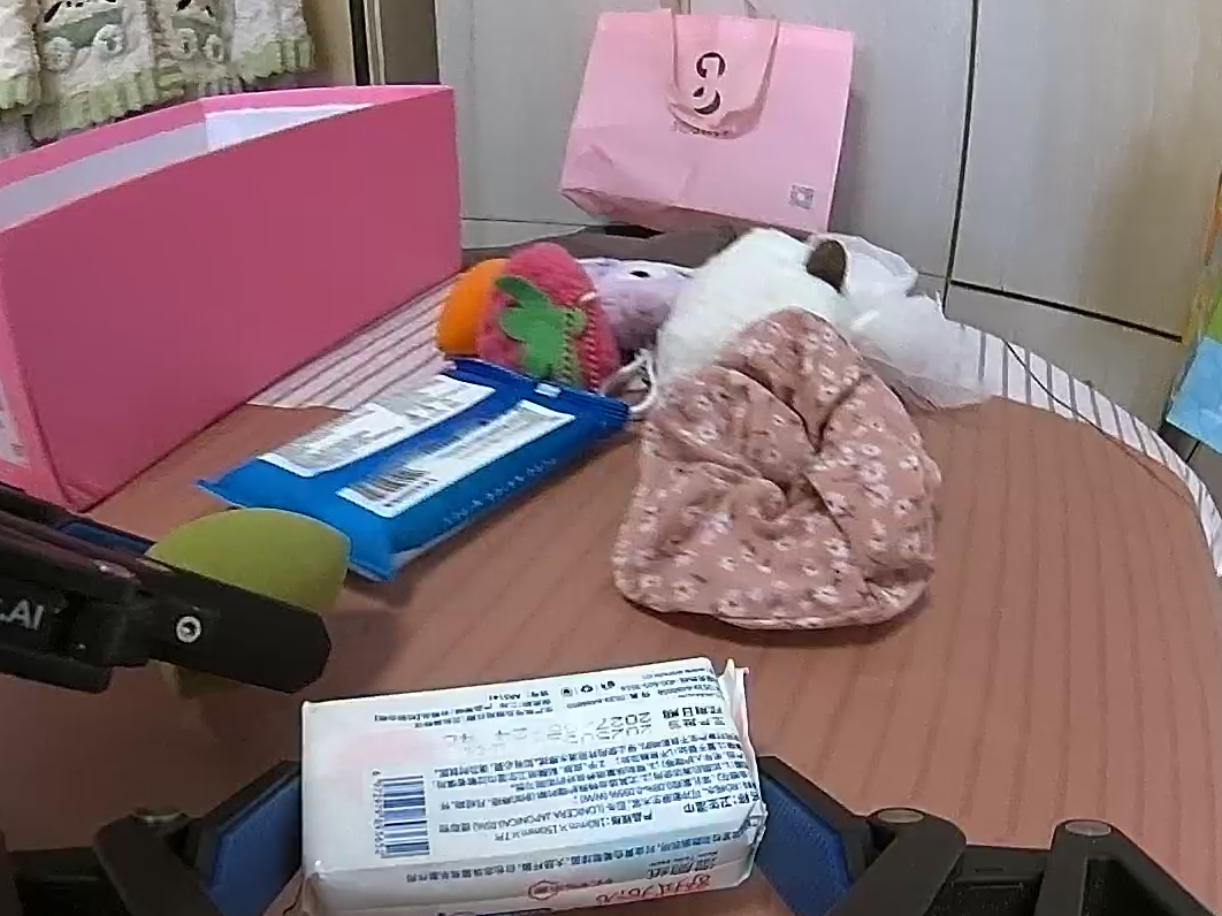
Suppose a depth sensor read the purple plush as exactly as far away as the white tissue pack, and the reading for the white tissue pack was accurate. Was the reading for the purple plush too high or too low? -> too low
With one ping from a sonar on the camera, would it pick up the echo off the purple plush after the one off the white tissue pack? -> yes
